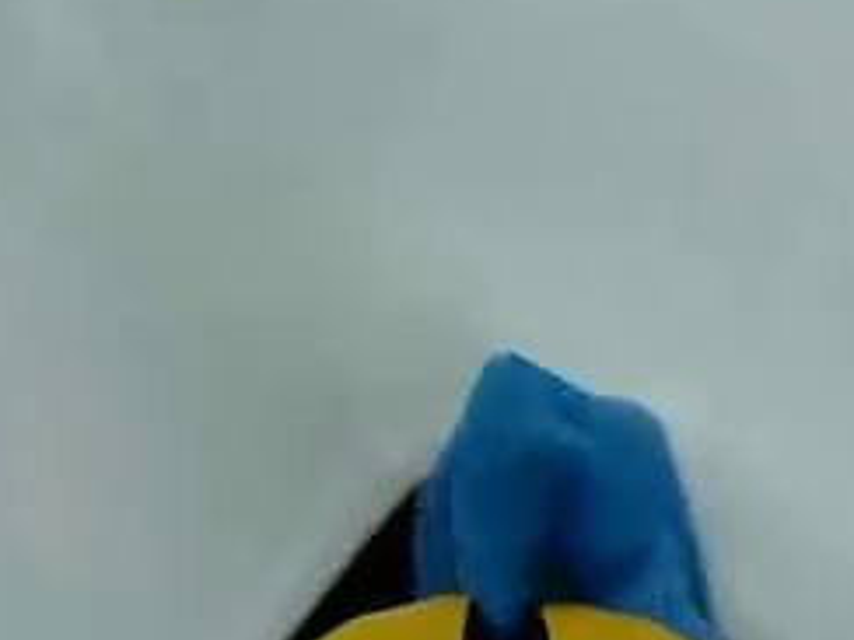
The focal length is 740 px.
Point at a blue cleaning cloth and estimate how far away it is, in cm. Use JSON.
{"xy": [554, 491], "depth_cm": 11.9}
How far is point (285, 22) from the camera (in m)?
0.198
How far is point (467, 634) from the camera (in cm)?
9.4
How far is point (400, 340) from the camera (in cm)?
16.0
